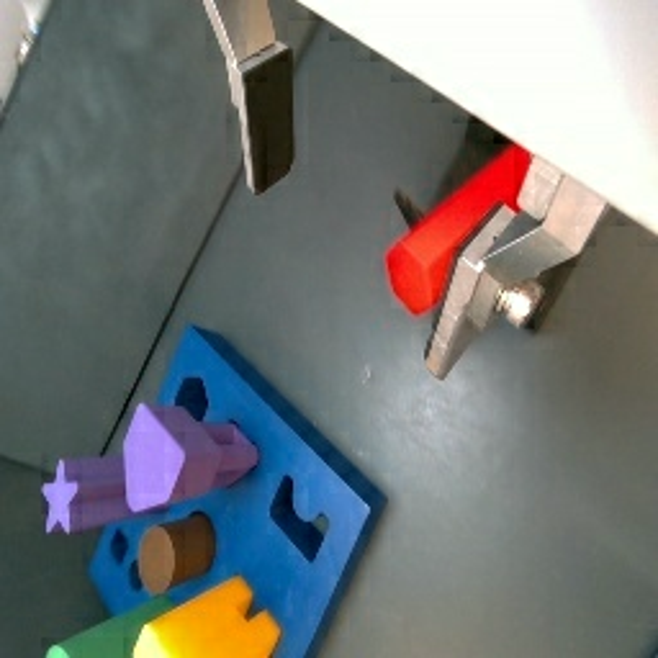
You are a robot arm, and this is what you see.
Which of pixel <456, 217> and pixel <206, 538> is at the greater distance from the camera?
A. pixel <206, 538>
B. pixel <456, 217>
-> A
16 centimetres — is pixel <502, 88> closer than that to the camera?
A. Yes
B. No
-> A
I want to know how far pixel <595, 379> is from the camera.
A. 61 centimetres
B. 30 centimetres
-> B
Can you measure pixel <597, 330> to pixel <204, 176>?
A. 40 centimetres
B. 62 centimetres
C. 99 centimetres
D. 25 centimetres
-> A
How far back is pixel <204, 176> relative to pixel <597, 330>, as seen by the camera?
A. 33 centimetres
B. 15 centimetres
-> B
Please tell me the depth of pixel <114, 407> as seen from the camera.
A. 49 centimetres
B. 85 centimetres
-> A
